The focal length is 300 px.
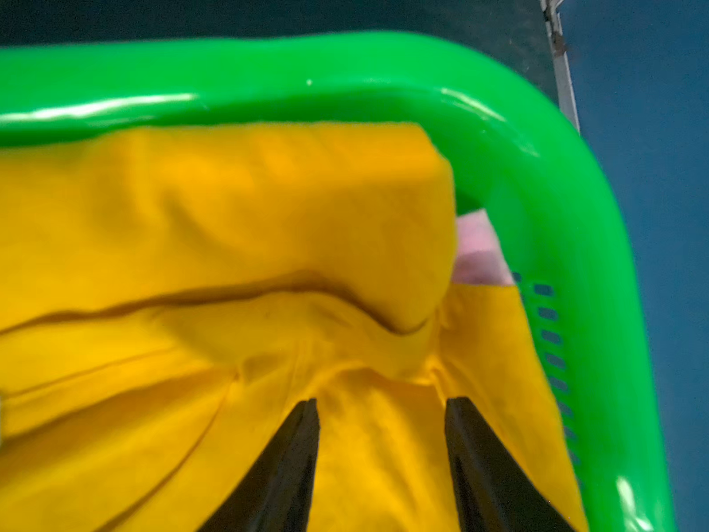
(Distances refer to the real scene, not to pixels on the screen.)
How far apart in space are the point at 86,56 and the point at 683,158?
0.965 feet

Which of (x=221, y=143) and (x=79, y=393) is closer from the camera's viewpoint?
(x=221, y=143)

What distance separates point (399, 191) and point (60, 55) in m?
0.091

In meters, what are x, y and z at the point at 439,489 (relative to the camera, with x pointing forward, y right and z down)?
(0.145, 0.042, 0.101)

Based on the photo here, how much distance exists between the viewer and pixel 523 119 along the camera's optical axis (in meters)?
0.086

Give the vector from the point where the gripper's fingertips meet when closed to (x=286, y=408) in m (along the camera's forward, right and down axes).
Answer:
(0.052, -0.040, 0.016)

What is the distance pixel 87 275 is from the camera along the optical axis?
0.094 m

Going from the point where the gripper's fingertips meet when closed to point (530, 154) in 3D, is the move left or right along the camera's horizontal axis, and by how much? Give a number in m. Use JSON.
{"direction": "right", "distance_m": 0.048}

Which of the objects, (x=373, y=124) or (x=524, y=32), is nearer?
(x=373, y=124)

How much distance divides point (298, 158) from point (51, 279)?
0.255 feet

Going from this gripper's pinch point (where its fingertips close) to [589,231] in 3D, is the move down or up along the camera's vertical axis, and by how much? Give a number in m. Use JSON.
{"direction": "up", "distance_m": 0.058}

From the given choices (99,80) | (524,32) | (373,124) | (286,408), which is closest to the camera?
(99,80)

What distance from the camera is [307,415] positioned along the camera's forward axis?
9.3 cm

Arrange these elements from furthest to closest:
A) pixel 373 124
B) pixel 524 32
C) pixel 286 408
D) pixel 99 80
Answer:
pixel 524 32
pixel 286 408
pixel 373 124
pixel 99 80

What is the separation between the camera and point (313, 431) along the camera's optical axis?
0.093 meters

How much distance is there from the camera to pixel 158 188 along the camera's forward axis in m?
0.086

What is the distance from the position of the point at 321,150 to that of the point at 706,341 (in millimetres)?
280

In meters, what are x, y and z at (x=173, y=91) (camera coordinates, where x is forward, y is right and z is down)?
(0.077, -0.045, -0.041)

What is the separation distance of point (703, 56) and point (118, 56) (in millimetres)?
280

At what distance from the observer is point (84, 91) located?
0.074m

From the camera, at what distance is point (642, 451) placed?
0.286 feet

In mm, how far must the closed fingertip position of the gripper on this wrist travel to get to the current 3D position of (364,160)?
80

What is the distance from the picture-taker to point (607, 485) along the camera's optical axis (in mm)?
95

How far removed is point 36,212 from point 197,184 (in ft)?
0.133

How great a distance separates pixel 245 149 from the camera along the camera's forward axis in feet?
0.291

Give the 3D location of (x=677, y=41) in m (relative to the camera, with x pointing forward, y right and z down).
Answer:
(0.166, 0.201, -0.129)

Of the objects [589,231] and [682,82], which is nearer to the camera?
[589,231]
